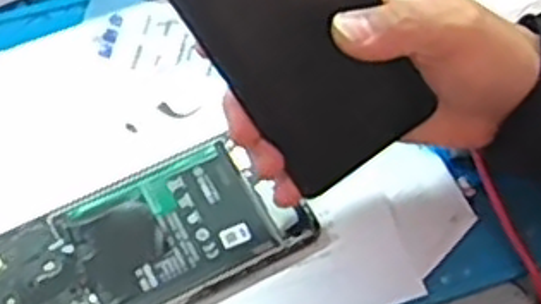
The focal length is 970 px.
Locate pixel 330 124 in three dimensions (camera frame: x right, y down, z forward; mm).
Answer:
(26, -12, 420)

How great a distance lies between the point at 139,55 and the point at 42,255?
123 mm

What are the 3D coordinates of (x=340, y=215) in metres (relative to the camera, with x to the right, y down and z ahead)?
(0.036, 0.033, 0.499)

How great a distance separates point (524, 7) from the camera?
0.543m

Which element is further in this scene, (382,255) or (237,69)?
(382,255)

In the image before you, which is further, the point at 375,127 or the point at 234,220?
the point at 234,220

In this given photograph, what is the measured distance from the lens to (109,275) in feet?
1.538

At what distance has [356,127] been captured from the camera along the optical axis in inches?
16.68

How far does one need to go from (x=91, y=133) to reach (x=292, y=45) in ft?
0.510

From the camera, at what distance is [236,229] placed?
0.483 m

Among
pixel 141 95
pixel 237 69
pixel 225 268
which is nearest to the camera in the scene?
pixel 237 69

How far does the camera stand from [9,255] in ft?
1.559

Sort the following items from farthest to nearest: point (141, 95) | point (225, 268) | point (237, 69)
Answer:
point (141, 95) > point (225, 268) > point (237, 69)

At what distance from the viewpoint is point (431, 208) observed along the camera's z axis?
1.636 ft

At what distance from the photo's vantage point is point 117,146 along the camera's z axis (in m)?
0.511

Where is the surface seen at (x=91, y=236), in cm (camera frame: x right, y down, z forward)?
(-8.7, 4.1, 47.8)

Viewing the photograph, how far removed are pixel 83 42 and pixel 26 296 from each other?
0.481 ft

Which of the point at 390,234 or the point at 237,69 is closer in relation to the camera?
the point at 237,69

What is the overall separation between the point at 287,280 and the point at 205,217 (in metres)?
0.052

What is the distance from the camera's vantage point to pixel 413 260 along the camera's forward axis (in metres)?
0.483

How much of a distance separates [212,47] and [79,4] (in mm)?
170

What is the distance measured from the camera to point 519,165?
1.504 ft

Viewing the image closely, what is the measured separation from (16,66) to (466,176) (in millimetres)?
248
